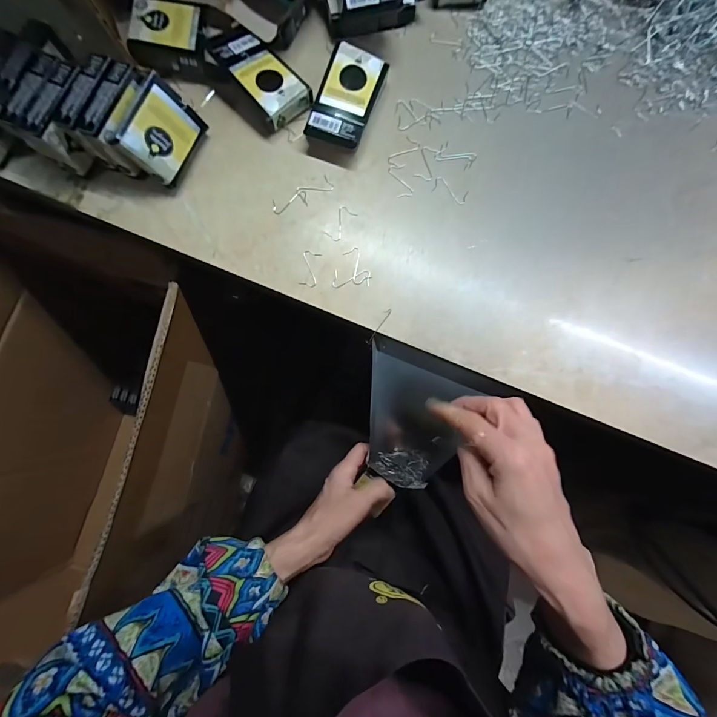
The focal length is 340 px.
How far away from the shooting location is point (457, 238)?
327mm

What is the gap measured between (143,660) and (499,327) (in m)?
0.40

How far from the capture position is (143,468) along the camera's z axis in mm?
368

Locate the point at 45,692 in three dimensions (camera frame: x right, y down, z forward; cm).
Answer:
(-20.6, 22.0, 22.5)

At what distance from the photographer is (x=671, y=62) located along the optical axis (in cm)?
34.8

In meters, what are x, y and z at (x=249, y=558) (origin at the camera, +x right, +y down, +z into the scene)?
(-0.099, 0.182, 0.311)

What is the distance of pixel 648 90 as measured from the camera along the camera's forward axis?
1.140ft

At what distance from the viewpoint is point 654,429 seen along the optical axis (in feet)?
0.99

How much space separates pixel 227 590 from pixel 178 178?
378mm

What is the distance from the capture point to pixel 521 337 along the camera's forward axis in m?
0.32

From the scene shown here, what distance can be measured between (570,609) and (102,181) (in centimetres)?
52.6

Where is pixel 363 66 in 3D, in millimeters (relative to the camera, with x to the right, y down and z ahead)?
(5, -282, 329)

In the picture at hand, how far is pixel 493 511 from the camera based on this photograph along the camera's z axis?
22.9cm

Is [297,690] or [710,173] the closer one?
[297,690]

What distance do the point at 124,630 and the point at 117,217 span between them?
361mm

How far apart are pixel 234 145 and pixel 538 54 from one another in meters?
0.33

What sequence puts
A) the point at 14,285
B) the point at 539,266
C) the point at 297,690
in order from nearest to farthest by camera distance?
the point at 297,690, the point at 539,266, the point at 14,285

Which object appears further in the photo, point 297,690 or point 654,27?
point 654,27

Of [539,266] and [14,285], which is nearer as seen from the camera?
[539,266]

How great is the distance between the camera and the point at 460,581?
40.2 cm

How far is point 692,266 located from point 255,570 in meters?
0.49

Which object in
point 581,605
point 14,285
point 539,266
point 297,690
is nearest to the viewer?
point 297,690

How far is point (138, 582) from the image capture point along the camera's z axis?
0.42 metres
